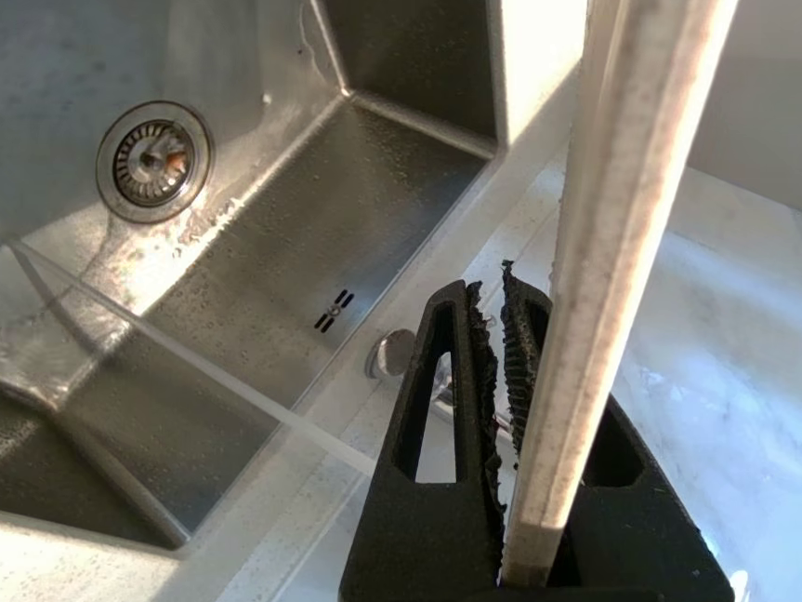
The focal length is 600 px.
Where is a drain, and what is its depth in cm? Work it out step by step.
Location: (154, 151)
Endpoints: (152, 102), (152, 221)
Size in pixels = 221 - 102 = 119 px
Real size: about 11.1 cm
Distance = focal length * real size / size in pixels = 600 * 11.1 / 119 = 56.0 cm
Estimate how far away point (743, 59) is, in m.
0.593
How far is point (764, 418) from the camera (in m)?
0.593
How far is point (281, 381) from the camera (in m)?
0.568
